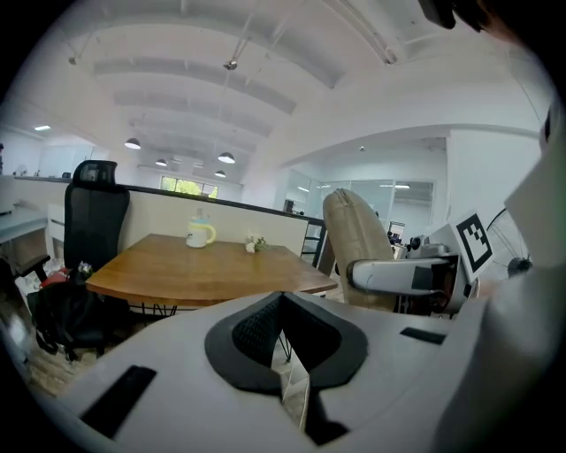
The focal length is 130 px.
<question>The mug at (201, 234) is how far from the camera? A rough figure will do.</question>
<answer>2 ft.</answer>
<question>Camera distance of the point at (243, 136)? A rough figure will do.</question>
<answer>14 ft.</answer>
<question>What's the distance to the point at (364, 194) from the camera position? A rough figure will do.</question>
<answer>11 ft.</answer>
<question>More than 0.08 ft between the camera and the point at (325, 320)?</question>
<answer>Yes.</answer>
<question>Along the viewing direction, how far away is the point at (165, 224)? A rough figure will do.</question>
<answer>2 ft.</answer>
<question>The point at (206, 180) or the point at (368, 151): which one is farther away from the camera?</question>
<answer>The point at (206, 180).</answer>
<question>Tell me if the point at (247, 284) is nearer to the camera than 2 ft.</question>
<answer>Yes.</answer>
<question>Please compute the straight-line distance between the point at (325, 320) and the point at (243, 136). A rough figure will do.</question>
<answer>18 ft.</answer>
